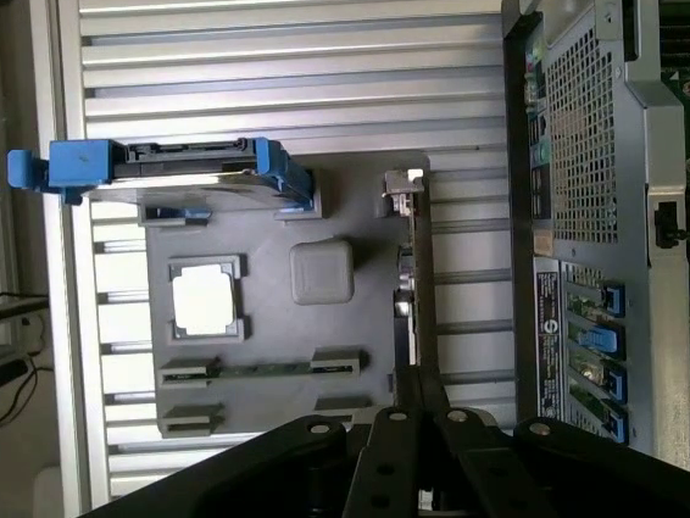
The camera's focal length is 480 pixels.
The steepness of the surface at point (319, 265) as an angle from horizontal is 1 deg.
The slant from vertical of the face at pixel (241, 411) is 88 deg.
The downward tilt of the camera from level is 84 deg.
